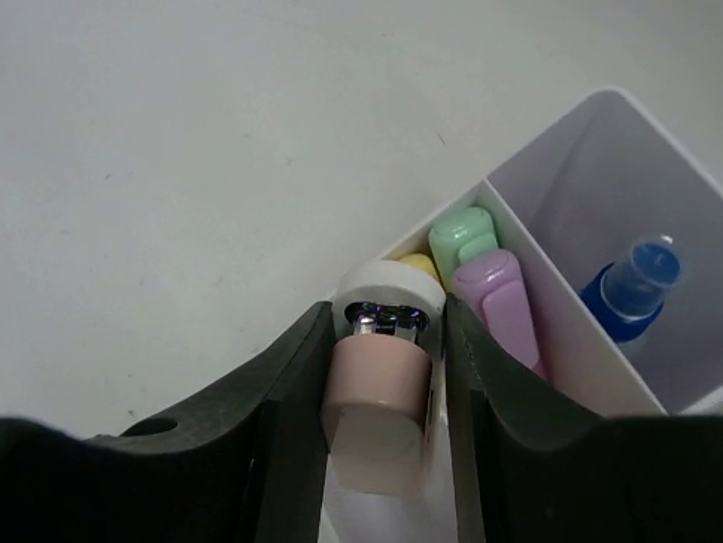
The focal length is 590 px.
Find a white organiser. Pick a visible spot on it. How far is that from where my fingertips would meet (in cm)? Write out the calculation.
Where the fingertips would meet: at (392, 314), depth ≈ 14.9 cm
White organiser: at (604, 181), depth ≈ 20.8 cm
Ahead = object depth - fingertip depth = 20.8 - 14.9 = 5.9 cm
Right of the fingertips ≈ 7.3 cm
Down from the fingertips ≈ -3.9 cm
Straight-line distance = √(ahead² + right² + down²) = √(5.9² + 7.3² + (-3.9)²) = 10.2 cm
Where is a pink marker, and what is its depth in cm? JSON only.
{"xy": [488, 282], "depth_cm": 18.4}
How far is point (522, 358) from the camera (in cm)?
19.9
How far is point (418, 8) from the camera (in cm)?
39.5
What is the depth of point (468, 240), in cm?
19.5
